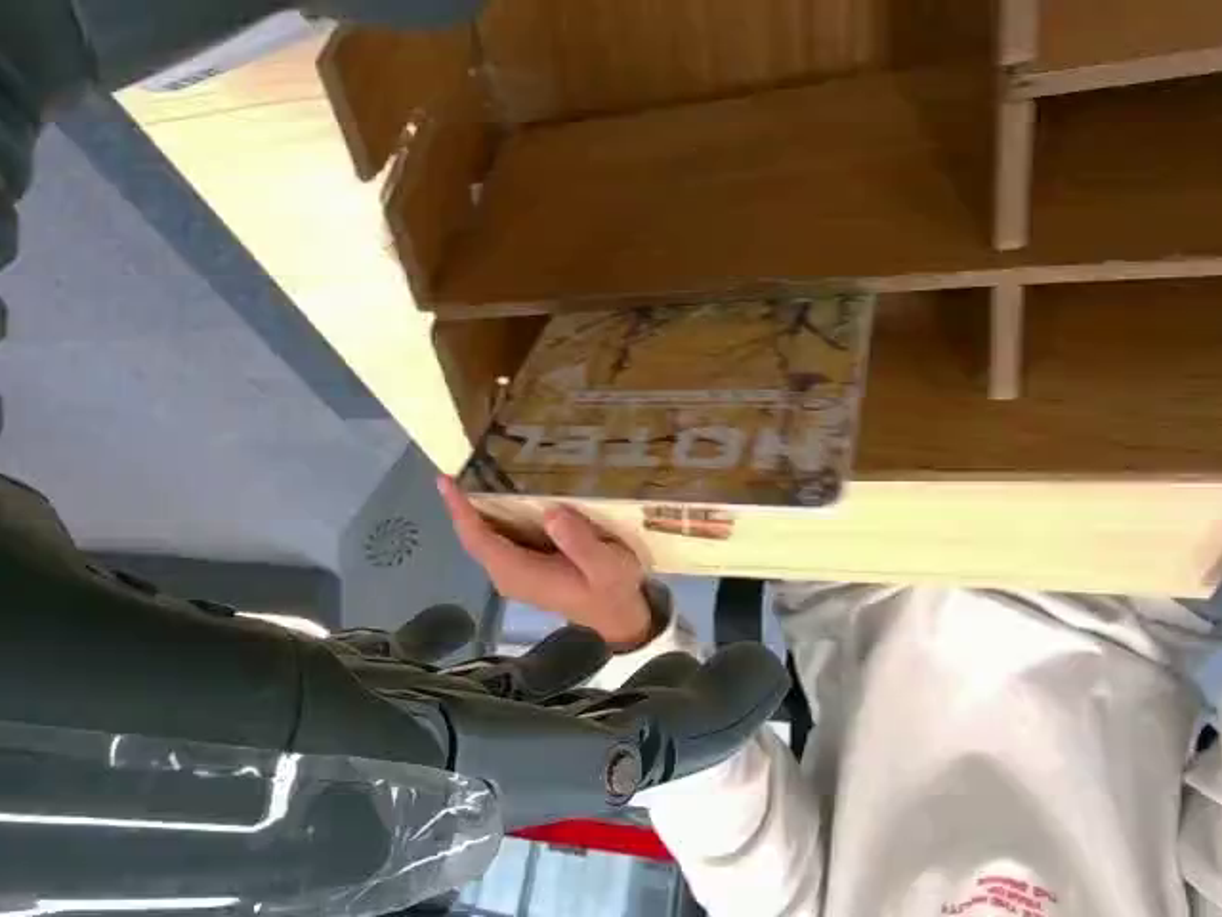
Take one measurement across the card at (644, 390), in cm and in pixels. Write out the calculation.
Physical size ≈ 5.4 cm
Endpoints: (508, 385), (857, 400)
Size in pixels = √((857 − 508)² + (400 − 385)²) = 349 px
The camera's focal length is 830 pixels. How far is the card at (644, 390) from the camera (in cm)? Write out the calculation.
Distance = focal length × physical size ÷ size in pixels = 830 × 5.4 ÷ 349 = 12.8 cm
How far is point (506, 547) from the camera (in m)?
0.525
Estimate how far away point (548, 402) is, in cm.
12.9
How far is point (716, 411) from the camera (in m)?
0.116
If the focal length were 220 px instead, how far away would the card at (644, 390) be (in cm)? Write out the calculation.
Distance = focal length × physical size ÷ size in pixels = 220 × 5.4 ÷ 349 = 3.4 cm
